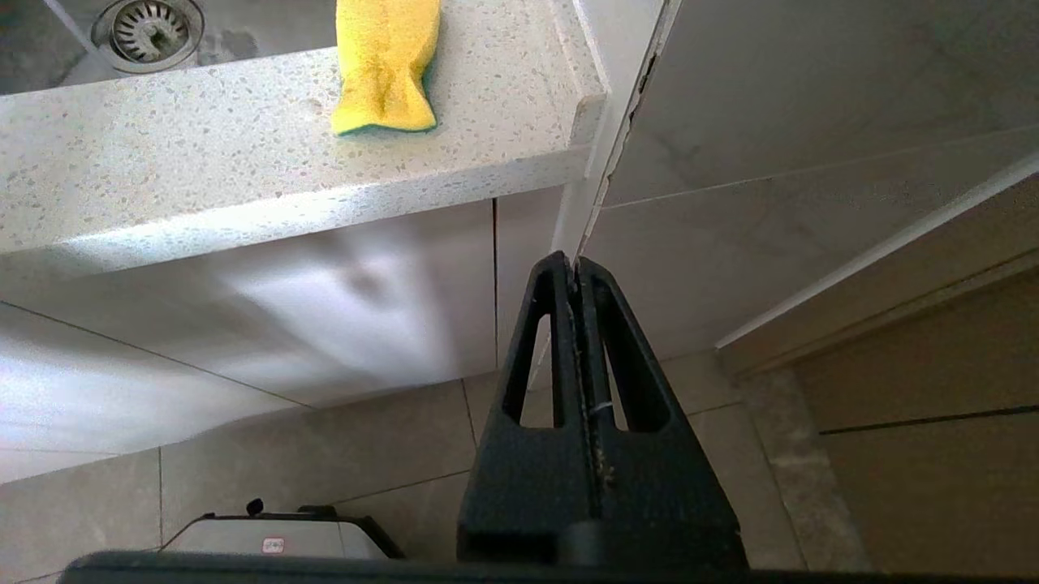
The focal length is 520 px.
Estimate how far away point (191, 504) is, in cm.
108.2
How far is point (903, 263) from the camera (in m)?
0.683
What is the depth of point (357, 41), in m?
0.302
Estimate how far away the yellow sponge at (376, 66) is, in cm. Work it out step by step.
True size ~ 4.9 cm
Opposite edges: (340, 65), (424, 68)
Size in the image = sqrt((424 - 340)**2 + (68 - 65)**2) = 84 px
Depth = focal length * true size / size in the image = 520 * 4.9 / 84 = 30.3 cm
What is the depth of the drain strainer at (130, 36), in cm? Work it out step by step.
True size ~ 12.5 cm
Opposite edges: (92, 36), (200, 36)
Size in the image = 200 - 92 = 108 px
Depth = focal length * true size / size in the image = 520 * 12.5 / 108 = 60.2 cm
